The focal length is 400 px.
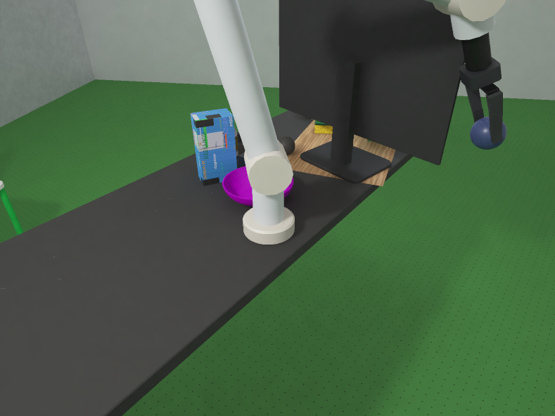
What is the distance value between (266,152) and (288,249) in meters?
0.21

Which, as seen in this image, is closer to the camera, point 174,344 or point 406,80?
point 174,344

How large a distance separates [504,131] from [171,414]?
4.387 ft

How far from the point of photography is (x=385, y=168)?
3.609ft

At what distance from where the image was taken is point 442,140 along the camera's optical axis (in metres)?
0.89

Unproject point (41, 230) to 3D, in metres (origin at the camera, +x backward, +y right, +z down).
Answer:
(-0.880, -0.515, 0.050)

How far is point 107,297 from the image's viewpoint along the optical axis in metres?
0.71

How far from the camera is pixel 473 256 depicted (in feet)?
6.85

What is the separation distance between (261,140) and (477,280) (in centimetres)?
163.9

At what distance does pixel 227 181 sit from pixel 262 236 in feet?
0.76

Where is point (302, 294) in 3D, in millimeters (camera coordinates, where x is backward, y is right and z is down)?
(-1875, 115, 401)

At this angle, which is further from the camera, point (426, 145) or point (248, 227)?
point (426, 145)

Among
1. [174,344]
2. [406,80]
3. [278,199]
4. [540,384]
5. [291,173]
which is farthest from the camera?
[540,384]

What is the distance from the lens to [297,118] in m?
1.44

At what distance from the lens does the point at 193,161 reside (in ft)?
3.80

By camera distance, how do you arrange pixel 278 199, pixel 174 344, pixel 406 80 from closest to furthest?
1. pixel 174 344
2. pixel 278 199
3. pixel 406 80

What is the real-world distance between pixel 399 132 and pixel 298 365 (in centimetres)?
100.8

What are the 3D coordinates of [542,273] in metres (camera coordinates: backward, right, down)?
(-1.978, 1.303, 0.323)

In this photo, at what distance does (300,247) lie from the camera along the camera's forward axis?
0.83 meters

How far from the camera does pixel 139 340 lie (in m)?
0.63

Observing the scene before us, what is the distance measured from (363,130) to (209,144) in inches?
15.72

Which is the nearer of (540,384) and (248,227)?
(248,227)

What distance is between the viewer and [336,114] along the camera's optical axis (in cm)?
106.6
